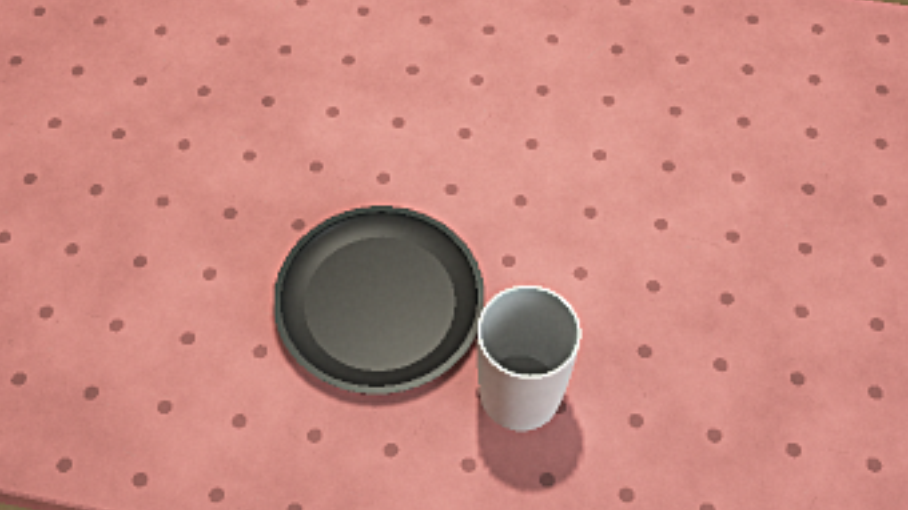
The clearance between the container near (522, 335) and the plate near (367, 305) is 0.6 in.
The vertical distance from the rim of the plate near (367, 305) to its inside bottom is 0.4 in.
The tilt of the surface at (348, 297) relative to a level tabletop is 0°.
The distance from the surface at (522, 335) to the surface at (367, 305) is 4.3 in.
